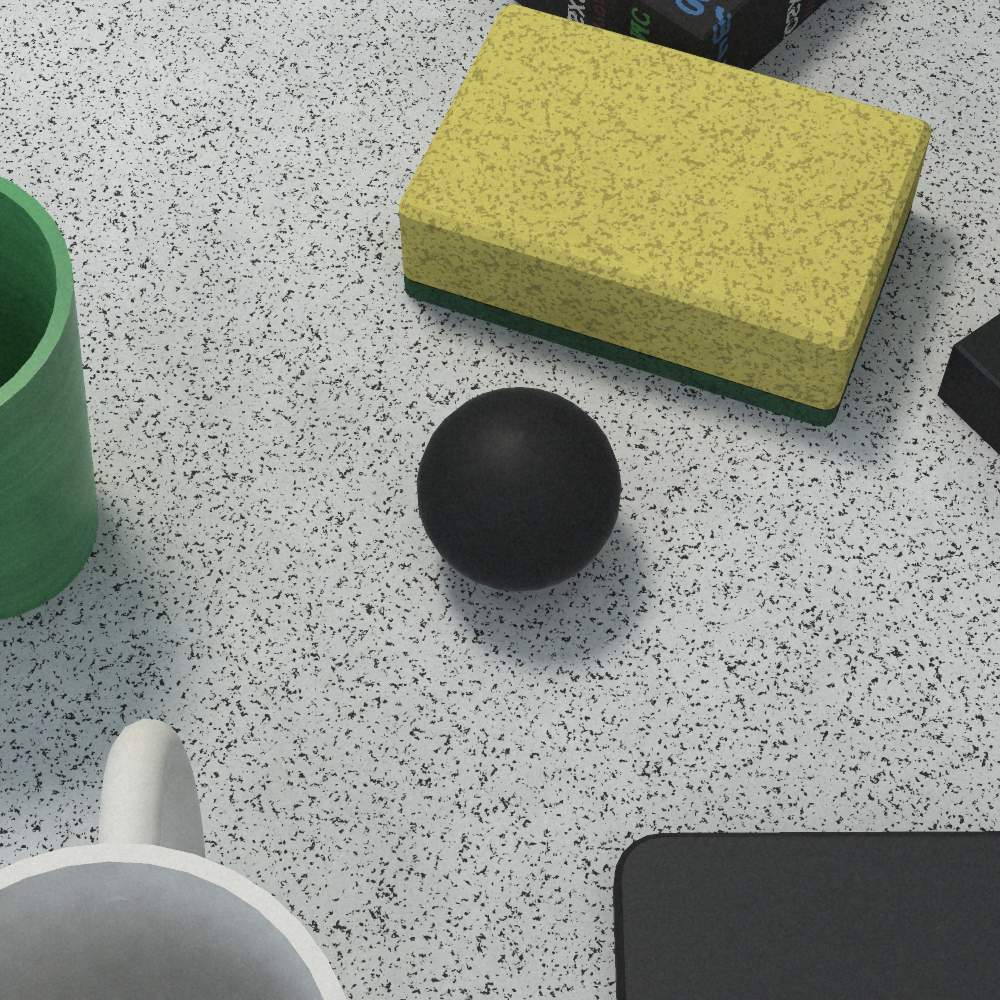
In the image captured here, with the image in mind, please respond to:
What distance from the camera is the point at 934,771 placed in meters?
0.425

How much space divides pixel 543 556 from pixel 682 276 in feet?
0.240

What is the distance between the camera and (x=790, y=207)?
0.458 metres

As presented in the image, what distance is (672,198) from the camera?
459 millimetres

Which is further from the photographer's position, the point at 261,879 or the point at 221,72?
the point at 221,72

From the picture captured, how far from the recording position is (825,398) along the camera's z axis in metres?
0.457

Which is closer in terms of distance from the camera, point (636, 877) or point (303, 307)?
point (636, 877)

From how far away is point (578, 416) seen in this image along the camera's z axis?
0.425 metres

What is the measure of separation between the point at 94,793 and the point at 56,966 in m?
0.083

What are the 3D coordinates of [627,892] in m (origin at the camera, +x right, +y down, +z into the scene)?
(0.025, 0.076, 0.404)

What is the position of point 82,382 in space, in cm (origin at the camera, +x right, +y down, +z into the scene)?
(-8.2, -2.3, 40.8)

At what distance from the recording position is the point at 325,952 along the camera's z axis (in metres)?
0.406

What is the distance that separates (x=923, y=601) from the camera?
44.5 centimetres

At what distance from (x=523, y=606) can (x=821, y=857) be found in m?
0.084

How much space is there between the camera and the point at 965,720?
0.431 m

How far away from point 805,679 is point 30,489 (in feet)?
0.536

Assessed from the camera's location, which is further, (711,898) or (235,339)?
(235,339)
